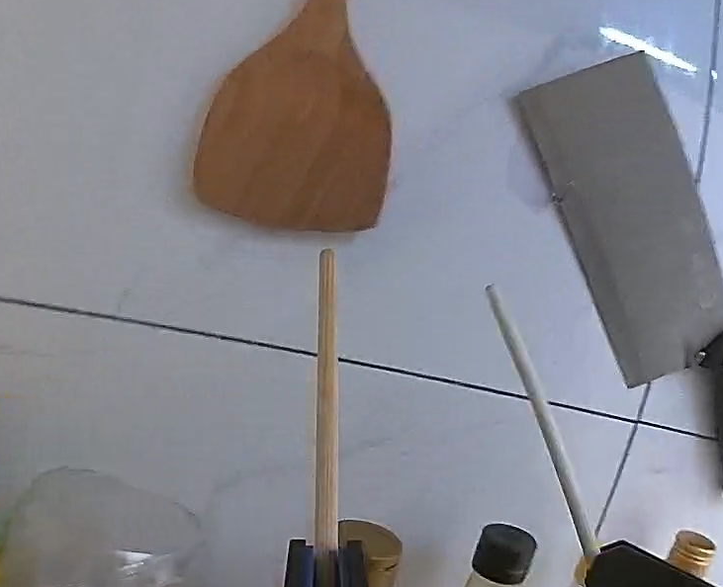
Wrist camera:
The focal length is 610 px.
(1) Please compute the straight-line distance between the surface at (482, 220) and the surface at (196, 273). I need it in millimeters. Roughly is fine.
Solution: 151
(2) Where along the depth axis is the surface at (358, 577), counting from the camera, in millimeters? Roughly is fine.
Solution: 99
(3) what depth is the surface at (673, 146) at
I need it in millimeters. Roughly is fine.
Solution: 303
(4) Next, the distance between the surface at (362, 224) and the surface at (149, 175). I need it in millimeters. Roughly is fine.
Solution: 112
